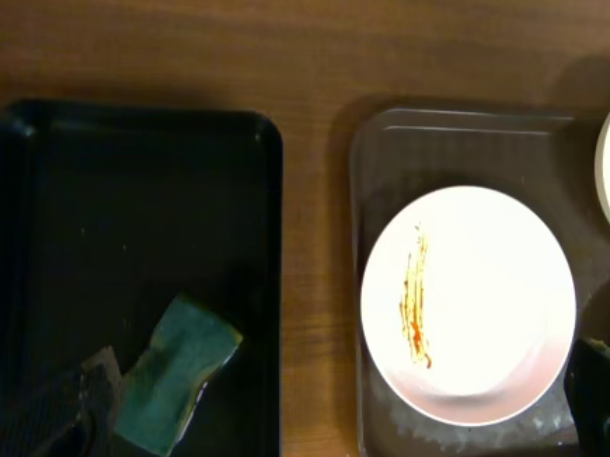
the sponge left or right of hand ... left
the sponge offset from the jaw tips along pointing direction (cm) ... 16
